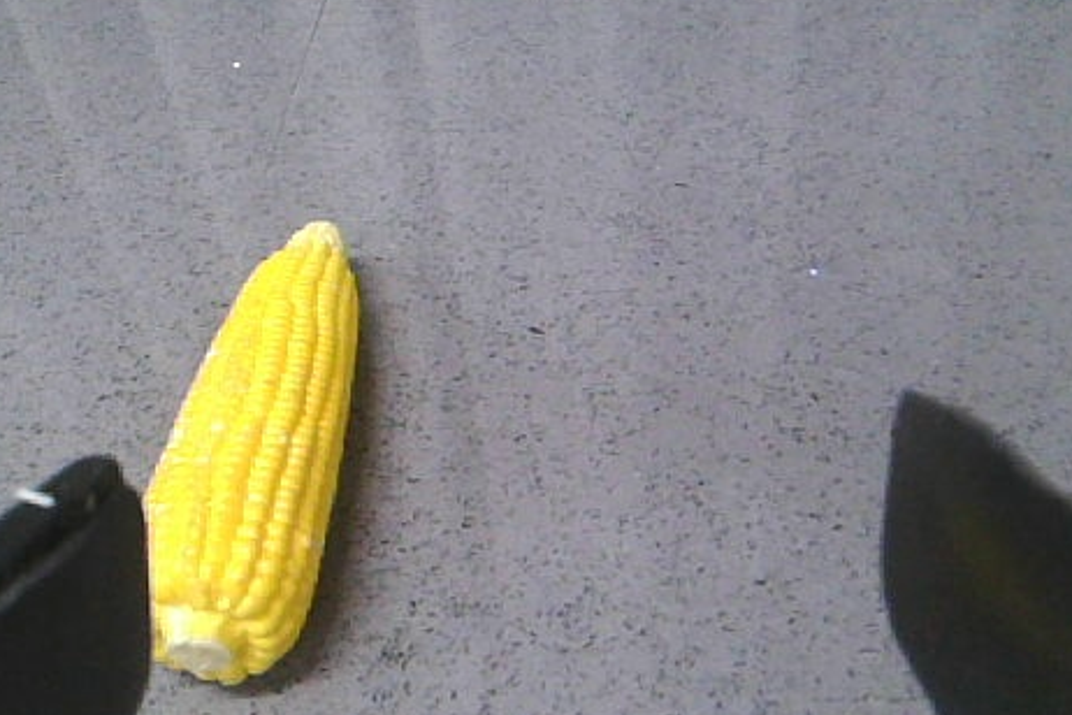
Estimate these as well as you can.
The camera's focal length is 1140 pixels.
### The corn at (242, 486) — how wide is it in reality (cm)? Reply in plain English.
A gripper closing on the corn at (242, 486) needs an opening of about 5 cm.

